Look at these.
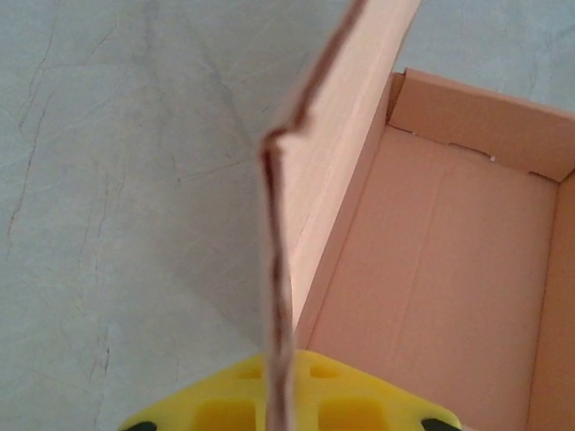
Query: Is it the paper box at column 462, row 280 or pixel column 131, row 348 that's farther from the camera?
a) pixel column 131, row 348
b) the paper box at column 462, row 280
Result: b
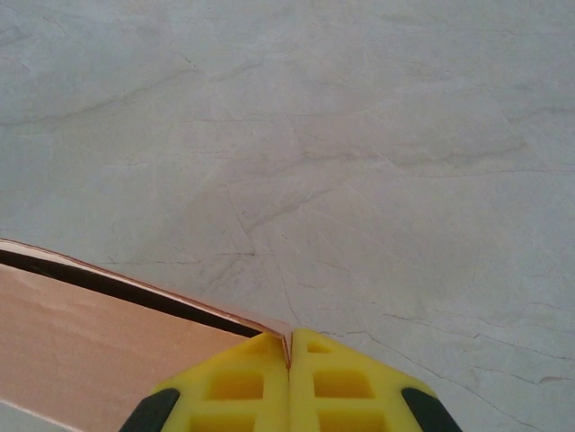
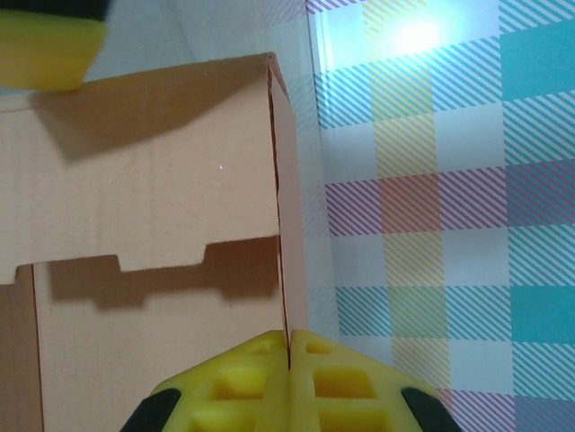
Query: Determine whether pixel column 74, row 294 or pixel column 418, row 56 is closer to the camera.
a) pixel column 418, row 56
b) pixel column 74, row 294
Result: b
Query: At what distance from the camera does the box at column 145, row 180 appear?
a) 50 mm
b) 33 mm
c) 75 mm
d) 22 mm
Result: c
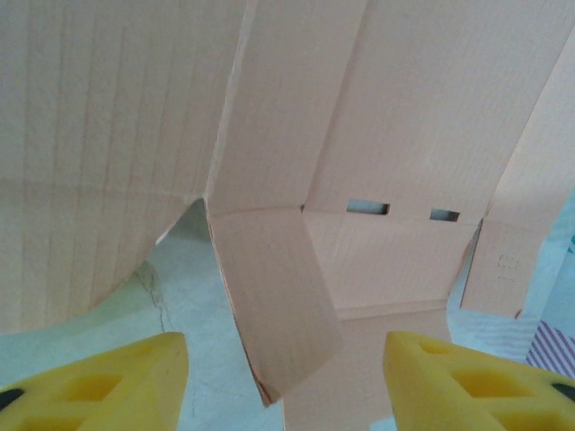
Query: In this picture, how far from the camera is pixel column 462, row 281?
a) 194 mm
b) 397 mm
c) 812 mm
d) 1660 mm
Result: a
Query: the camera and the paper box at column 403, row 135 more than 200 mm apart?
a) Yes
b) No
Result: b
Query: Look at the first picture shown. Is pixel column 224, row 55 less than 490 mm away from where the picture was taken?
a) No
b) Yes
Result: b
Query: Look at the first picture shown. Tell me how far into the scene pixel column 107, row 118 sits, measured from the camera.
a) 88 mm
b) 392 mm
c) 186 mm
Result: c
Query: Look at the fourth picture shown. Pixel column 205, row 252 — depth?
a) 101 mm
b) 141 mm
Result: a
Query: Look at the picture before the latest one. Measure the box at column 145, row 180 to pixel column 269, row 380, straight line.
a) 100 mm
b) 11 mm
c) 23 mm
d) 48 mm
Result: d
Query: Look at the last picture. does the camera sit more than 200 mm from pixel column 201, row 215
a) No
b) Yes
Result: a
